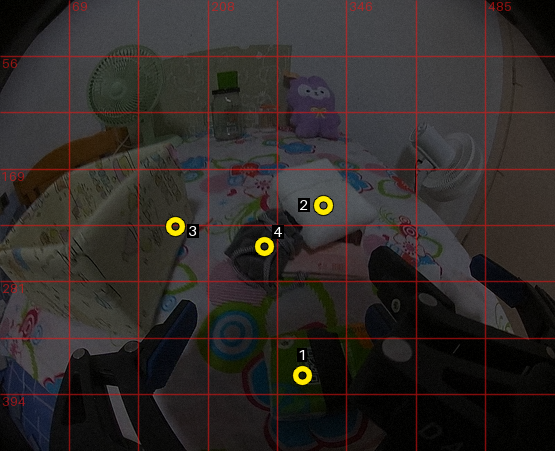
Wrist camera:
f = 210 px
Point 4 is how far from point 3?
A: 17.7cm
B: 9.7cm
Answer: B: 9.7cm
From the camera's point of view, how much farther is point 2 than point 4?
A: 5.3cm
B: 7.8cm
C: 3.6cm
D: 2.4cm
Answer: D: 2.4cm
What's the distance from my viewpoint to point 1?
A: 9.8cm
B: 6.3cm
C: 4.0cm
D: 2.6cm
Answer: A: 9.8cm
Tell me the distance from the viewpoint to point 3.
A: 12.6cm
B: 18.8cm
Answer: B: 18.8cm
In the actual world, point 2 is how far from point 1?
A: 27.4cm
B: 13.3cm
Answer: B: 13.3cm
